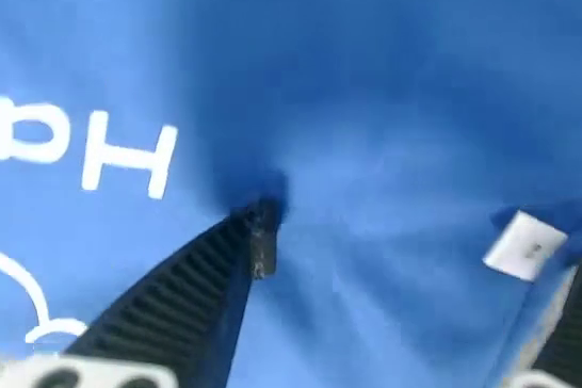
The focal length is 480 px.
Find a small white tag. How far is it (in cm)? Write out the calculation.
Position in the image: (526, 246)
Edges: (506, 274), (543, 221)
Size in the image = sqrt((543 - 506)^2 + (274 - 221)^2) = 65 px
Real size: about 2.0 cm
Depth = focal length * real size / size in the image = 480 * 2.0 / 65 = 14.8 cm
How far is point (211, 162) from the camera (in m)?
0.133
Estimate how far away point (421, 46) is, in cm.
11.6
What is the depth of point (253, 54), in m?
0.118
